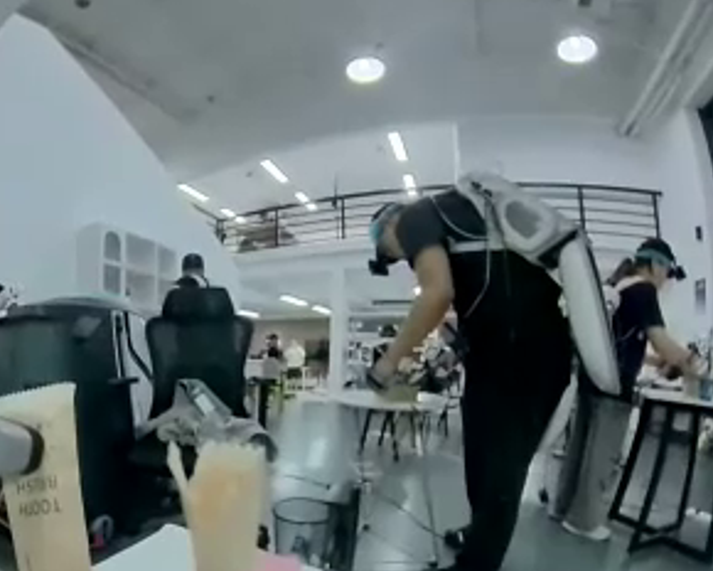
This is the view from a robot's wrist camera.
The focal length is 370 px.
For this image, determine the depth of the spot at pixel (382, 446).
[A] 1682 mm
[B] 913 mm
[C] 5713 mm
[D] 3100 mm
[D] 3100 mm

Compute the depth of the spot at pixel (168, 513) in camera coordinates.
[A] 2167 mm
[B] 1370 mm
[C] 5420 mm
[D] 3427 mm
[B] 1370 mm

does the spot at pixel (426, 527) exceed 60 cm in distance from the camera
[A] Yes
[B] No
[A] Yes

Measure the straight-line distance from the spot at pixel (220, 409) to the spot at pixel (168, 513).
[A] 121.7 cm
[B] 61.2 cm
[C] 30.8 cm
[B] 61.2 cm

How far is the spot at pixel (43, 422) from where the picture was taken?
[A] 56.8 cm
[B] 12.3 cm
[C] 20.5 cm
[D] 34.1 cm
[B] 12.3 cm

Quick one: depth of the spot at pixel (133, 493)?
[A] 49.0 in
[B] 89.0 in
[A] 49.0 in

